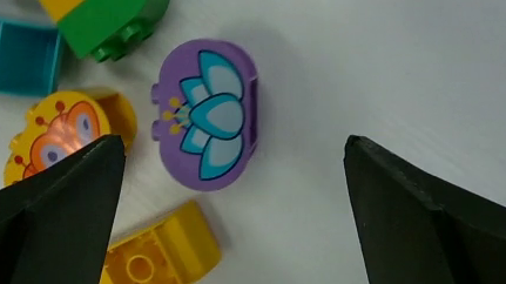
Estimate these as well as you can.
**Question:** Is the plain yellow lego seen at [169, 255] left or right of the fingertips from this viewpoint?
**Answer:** left

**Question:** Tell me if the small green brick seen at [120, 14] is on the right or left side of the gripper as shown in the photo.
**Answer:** left

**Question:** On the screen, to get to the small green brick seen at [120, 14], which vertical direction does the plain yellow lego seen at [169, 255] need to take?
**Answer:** up

